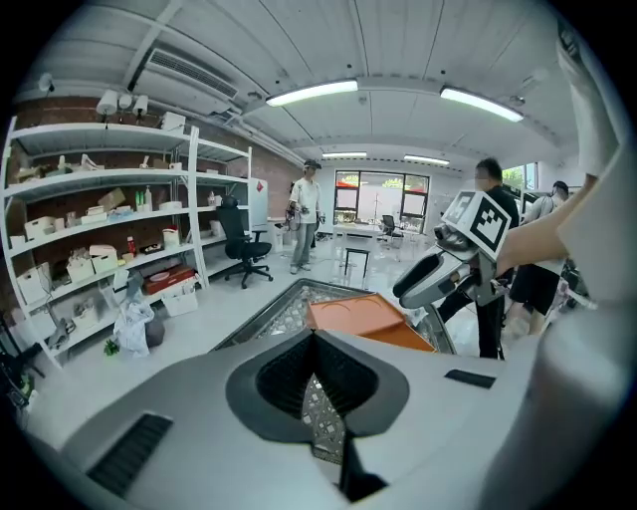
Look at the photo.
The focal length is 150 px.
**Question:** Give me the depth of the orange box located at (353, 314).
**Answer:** Around 0.39 m

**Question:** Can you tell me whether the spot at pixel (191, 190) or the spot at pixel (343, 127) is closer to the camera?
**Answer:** The spot at pixel (191, 190)

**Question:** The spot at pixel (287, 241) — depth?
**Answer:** Around 3.93 m

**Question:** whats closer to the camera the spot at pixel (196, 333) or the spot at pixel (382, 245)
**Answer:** The spot at pixel (196, 333)

